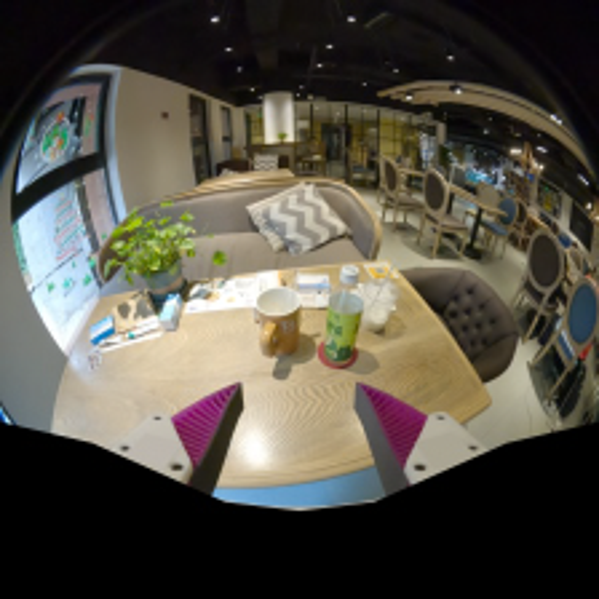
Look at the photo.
Question: open gripper how much for the tan cup? Reply in plain English.
Answer: Looks like 7.6 cm.

Question: Is the potted plant or the green bottle the nearer one? Reply in plain English.
Answer: Should be the green bottle.

Question: Okay, and how long is the tan cup? Reply in plain English.
Answer: Maybe 13.7 cm.

Question: Depth to the pale wooden table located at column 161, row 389, please. Reply in plain English.
Answer: About 41.4 cm.

